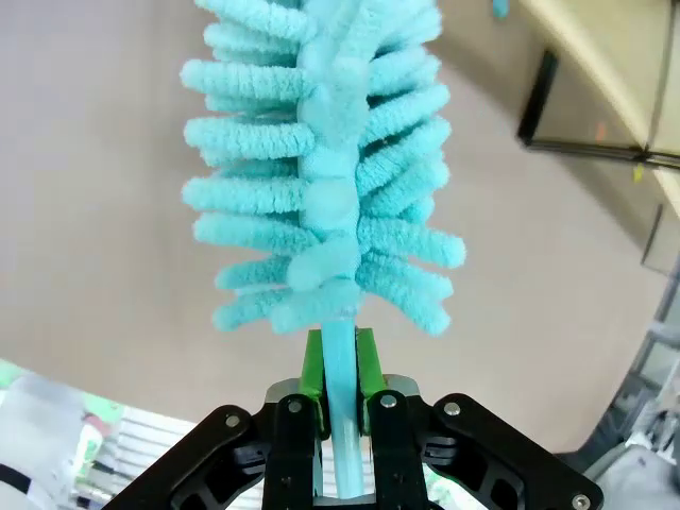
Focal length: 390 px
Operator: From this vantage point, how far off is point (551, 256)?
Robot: 44.4 cm.
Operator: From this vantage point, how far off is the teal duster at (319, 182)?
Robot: 9.6 cm.
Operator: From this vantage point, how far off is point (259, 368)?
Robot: 35.2 cm.
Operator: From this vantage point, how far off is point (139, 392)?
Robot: 31.7 cm.
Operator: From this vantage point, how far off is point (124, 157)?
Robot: 25.9 cm.
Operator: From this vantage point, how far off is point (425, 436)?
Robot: 9.8 cm.
